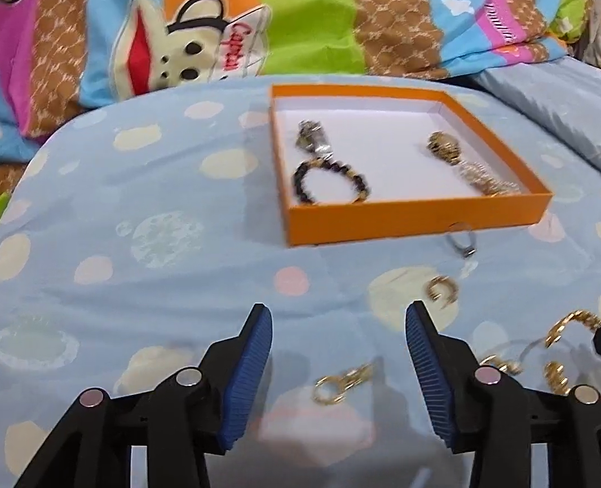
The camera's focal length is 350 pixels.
Operator: Is the point at (74, 261) in excess of 90 millimeters from the lens?
Robot: yes
Operator: Is the point at (288, 66) in excess of 200 millimeters from the lens?
Robot: yes
Operator: Is the point at (409, 408) in excess of 100 millimeters from the lens?
Robot: yes
